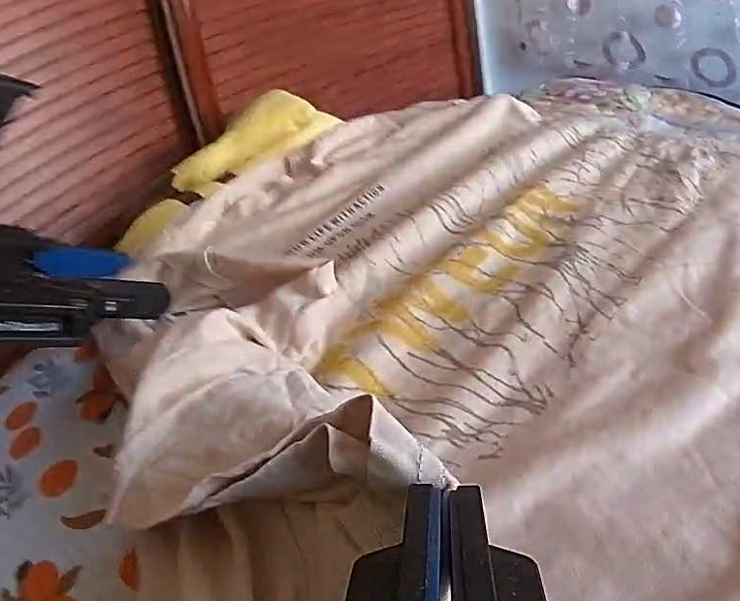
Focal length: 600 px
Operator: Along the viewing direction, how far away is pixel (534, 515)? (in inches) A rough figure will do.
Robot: Pixel (534, 515) sits about 7 inches away.
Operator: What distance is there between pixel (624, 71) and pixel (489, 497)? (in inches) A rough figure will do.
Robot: Estimated: 82 inches.
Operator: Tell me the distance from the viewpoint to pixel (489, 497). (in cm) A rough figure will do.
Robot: About 18 centimetres from the camera.
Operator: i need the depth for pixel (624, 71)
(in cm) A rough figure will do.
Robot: Roughly 189 centimetres from the viewpoint.
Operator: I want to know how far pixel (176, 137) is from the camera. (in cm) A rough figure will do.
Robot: Maybe 85 centimetres.
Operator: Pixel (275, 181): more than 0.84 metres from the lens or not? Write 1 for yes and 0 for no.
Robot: 0
